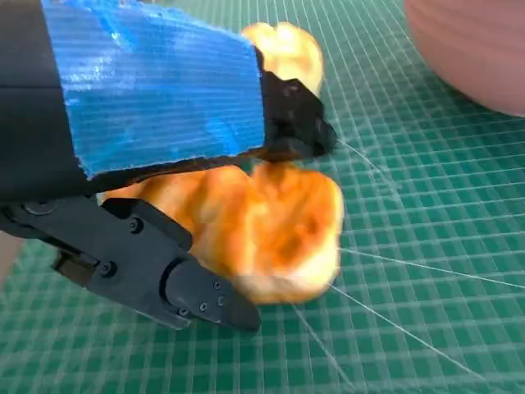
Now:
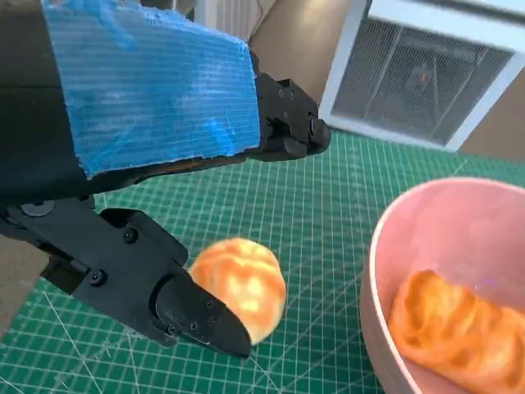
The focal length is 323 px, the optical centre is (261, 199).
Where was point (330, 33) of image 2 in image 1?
out of view
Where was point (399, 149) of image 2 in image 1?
out of view
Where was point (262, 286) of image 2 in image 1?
[294, 31]
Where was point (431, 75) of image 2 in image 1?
out of view
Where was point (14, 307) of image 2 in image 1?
hidden
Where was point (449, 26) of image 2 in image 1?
out of view
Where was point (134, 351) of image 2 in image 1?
hidden
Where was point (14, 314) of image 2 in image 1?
hidden
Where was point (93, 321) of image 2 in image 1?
hidden
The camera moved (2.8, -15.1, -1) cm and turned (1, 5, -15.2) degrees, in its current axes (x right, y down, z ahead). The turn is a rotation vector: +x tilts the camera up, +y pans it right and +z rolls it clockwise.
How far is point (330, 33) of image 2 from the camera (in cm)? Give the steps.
In image 1: out of view, so can't triangulate
Depth by eye: about 196.4 cm
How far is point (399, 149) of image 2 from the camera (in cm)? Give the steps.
In image 1: out of view, so can't triangulate
Depth by eye: about 39.4 cm
